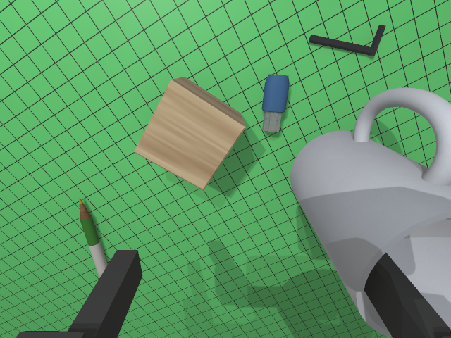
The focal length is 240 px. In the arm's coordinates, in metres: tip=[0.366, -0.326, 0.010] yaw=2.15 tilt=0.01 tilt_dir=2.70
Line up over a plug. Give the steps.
Plug: pixel (274, 101)
Where the gripper would land: (239, 179)
Error right in the image ≈ 0.024 m
Error up in the image ≈ 0.067 m
Image right, in the arm's axes = (cos(yaw), sin(yaw)) = (cos(2.15), sin(2.15)) = (-0.547, 0.837)
Image up, in the arm's axes = (-sin(yaw), cos(yaw)) = (-0.837, -0.547)
Move = error right * image right + error up * image up = 0.024 * (-0.547, 0.837) + 0.067 * (-0.837, -0.547) = (-0.069, -0.017) m
Goal = tip + move = (0.366, -0.326) + (-0.069, -0.017) = (0.297, -0.343) m
Length of the move = sqrt((-0.069)^2 + (-0.017)^2) = 0.071 m
Lined up before the move (within 0.02 m)? 0.071 >= 0.02, so no
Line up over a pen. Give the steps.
Pen: pixel (92, 239)
Where the gripper would land: (239, 179)
Error right in the image ≈ -0.134 m
Error up in the image ≈ -0.056 m
Image right, in the arm's axes = (cos(yaw), sin(yaw)) = (cos(2.15), sin(2.15)) = (-0.547, 0.837)
Image up, in the arm's axes = (-sin(yaw), cos(yaw)) = (-0.837, -0.547)
Move = error right * image right + error up * image up = -0.134 * (-0.547, 0.837) + (-0.056) * (-0.837, -0.547) = (0.120, -0.082) m
Goal = tip + move = (0.366, -0.326) + (0.120, -0.082) = (0.486, -0.408) m
Length of the move = sqrt(0.120^2 + (-0.082)^2) = 0.145 m
Lined up before the move (within 0.02 m)? 0.145 >= 0.02, so no
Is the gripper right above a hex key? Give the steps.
Hex key: pixel (349, 45)
Where the gripper would land: (239, 179)
Error right in the image ≈ 0.074 m
Error up in the image ≈ 0.102 m
Image right, in the arm's axes = (cos(yaw), sin(yaw)) = (cos(2.15), sin(2.15)) = (-0.547, 0.837)
Image up, in the arm's axes = (-sin(yaw), cos(yaw)) = (-0.837, -0.547)
Move = error right * image right + error up * image up = 0.074 * (-0.547, 0.837) + 0.102 * (-0.837, -0.547) = (-0.126, 0.006) m
Goal = tip + move = (0.366, -0.326) + (-0.126, 0.006) = (0.240, -0.320) m
Length of the move = sqrt((-0.126)^2 + 0.006^2) = 0.126 m
Lined up (within 0.02 m)? 0.126 >= 0.02, so no
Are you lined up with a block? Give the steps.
Block: pixel (190, 132)
Where the gripper would land: (239, 179)
Error right in the image ≈ -0.032 m
Error up in the image ≈ 0.054 m
Image right, in the arm's axes = (cos(yaw), sin(yaw)) = (cos(2.15), sin(2.15)) = (-0.547, 0.837)
Image up, in the arm's axes = (-sin(yaw), cos(yaw)) = (-0.837, -0.547)
Move = error right * image right + error up * image up = -0.032 * (-0.547, 0.837) + 0.054 * (-0.837, -0.547) = (-0.028, -0.056) m
Goal = tip + move = (0.366, -0.326) + (-0.028, -0.056) = (0.338, -0.382) m
Length of the move = sqrt((-0.028)^2 + (-0.056)^2) = 0.063 m
Lined up (within 0.02 m)? 0.063 >= 0.02, so no
